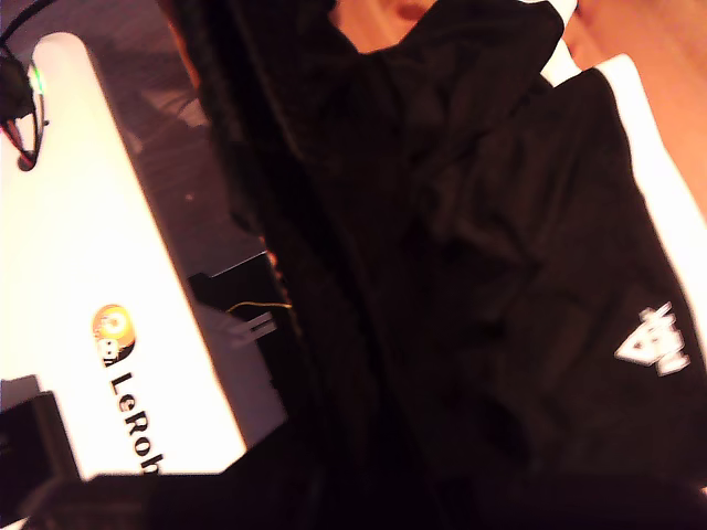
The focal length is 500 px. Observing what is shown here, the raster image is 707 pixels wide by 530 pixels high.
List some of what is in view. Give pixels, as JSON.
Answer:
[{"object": "shorts", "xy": [497, 276]}]

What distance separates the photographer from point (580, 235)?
1.148ft

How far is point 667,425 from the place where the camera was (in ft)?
1.07

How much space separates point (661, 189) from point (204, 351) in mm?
377

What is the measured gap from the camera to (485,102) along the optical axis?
362 millimetres

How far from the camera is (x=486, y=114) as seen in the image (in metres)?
0.36

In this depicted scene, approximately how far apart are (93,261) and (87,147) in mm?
102

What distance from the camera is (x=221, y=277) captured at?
0.43 m

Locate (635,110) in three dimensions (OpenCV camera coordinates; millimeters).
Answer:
(212, -119, 389)

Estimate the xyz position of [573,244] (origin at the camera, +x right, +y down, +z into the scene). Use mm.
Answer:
(147, -14, 348)

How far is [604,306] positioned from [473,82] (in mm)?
182

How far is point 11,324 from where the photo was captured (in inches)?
16.58

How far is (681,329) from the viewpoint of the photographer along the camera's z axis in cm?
34.6

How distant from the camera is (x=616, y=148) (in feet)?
1.21

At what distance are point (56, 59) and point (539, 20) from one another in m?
0.41
